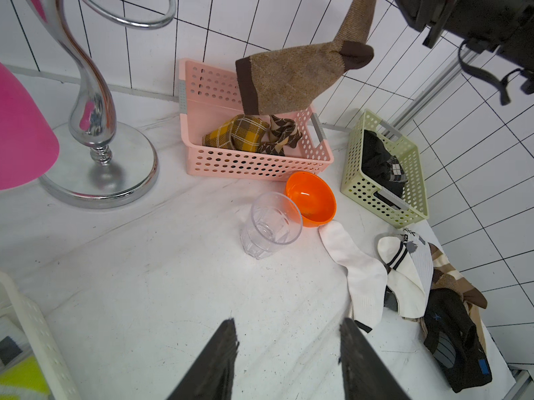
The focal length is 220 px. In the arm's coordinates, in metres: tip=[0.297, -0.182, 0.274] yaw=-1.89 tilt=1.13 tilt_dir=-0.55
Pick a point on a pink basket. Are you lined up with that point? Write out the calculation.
Pink basket: at (253, 166)
Spot straight below the gripper: (191, 355)
Gap right in the image ≈ 0.046 m
Gap up in the image ≈ 0.279 m
Image right, in the arm's axes = (cos(yaw), sin(yaw)) = (cos(-1.89), sin(-1.89)) = (-0.314, -0.949)
Image up, in the arm's axes = (-sin(yaw), cos(yaw)) = (0.949, -0.314)
Move = gap right * image right + gap up * image up = 0.046 * (-0.314, -0.949) + 0.279 * (0.949, -0.314) = (0.250, -0.131) m
New position = tip + move = (0.297, -0.182) + (0.250, -0.131) = (0.547, -0.313) m
Length of the move = sqrt(0.250^2 + (-0.131)^2) = 0.282 m
Lined up (within 0.02 m)? 0.282 >= 0.02, so no
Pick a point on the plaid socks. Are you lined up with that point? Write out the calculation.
Plaid socks: at (237, 135)
Spot straight below the gripper: (191, 355)
Gap right in the image ≈ 0.005 m
Gap up in the image ≈ 0.336 m
Image right, in the arm's axes = (cos(yaw), sin(yaw)) = (cos(-1.89), sin(-1.89)) = (-0.314, -0.949)
Image up, in the arm's axes = (-sin(yaw), cos(yaw)) = (0.949, -0.314)
Move = gap right * image right + gap up * image up = 0.005 * (-0.314, -0.949) + 0.336 * (0.949, -0.314) = (0.317, -0.110) m
New position = tip + move = (0.297, -0.182) + (0.317, -0.110) = (0.614, -0.292) m
Length of the move = sqrt(0.317^2 + (-0.110)^2) = 0.336 m
Lined up (within 0.02 m)? 0.336 >= 0.02, so no
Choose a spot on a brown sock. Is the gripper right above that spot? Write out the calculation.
Brown sock: at (292, 79)
Spot straight below the gripper: (191, 355)
Gap right in the image ≈ 0.043 m
Gap up in the image ≈ 0.304 m
Image right, in the arm's axes = (cos(yaw), sin(yaw)) = (cos(-1.89), sin(-1.89)) = (-0.314, -0.949)
Image up, in the arm's axes = (-sin(yaw), cos(yaw)) = (0.949, -0.314)
Move = gap right * image right + gap up * image up = 0.043 * (-0.314, -0.949) + 0.304 * (0.949, -0.314) = (0.275, -0.136) m
New position = tip + move = (0.297, -0.182) + (0.275, -0.136) = (0.572, -0.318) m
Length of the move = sqrt(0.275^2 + (-0.136)^2) = 0.307 m
Lined up (within 0.02 m)? 0.307 >= 0.02, so no
